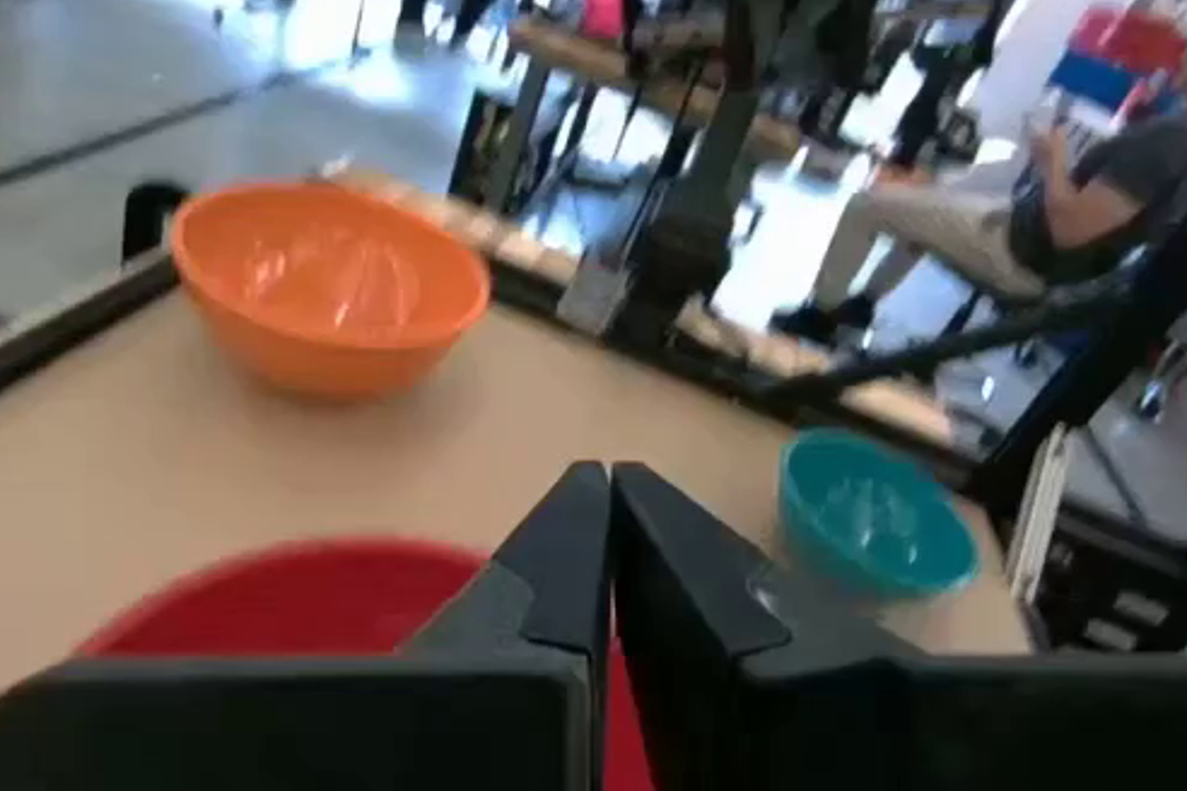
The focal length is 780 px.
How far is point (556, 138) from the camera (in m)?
2.857
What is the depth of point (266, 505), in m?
0.489
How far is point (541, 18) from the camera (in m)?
2.032
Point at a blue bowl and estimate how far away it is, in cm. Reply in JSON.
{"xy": [874, 526], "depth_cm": 62.9}
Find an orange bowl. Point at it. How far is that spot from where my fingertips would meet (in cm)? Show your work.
Where the fingertips would meet: at (607, 500), depth ~ 11.0 cm
Orange bowl: at (338, 288), depth ~ 65.1 cm
Forward = object depth - fingertip depth = 65.1 - 11.0 = 54.1 cm
Right of the fingertips ~ -17.4 cm
Down from the fingertips ~ -8.2 cm
Distance = sqrt(forward**2 + right**2 + down**2) = sqrt(54.1**2 + (-17.4)**2 + (-8.2)**2) = 57.4 cm
